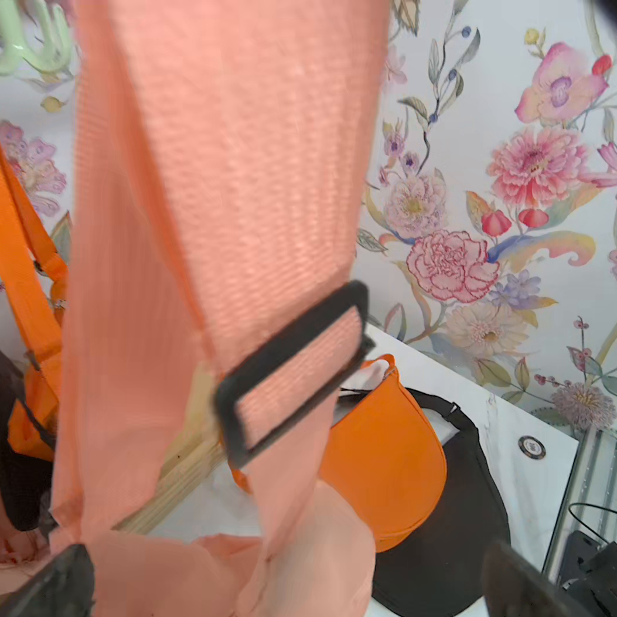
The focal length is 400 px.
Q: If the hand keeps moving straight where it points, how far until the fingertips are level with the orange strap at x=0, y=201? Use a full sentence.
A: The gripper's remaining advance to be level with the orange strap at x=0, y=201 is 22.5 centimeters.
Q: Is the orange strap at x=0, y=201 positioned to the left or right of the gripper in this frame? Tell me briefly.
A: The orange strap at x=0, y=201 lies to the gripper's left.
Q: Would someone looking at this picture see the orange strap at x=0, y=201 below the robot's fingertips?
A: No.
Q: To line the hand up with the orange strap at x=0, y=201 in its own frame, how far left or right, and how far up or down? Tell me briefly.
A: Shift 20.2 centimeters to the left and 4.6 centimeters up.
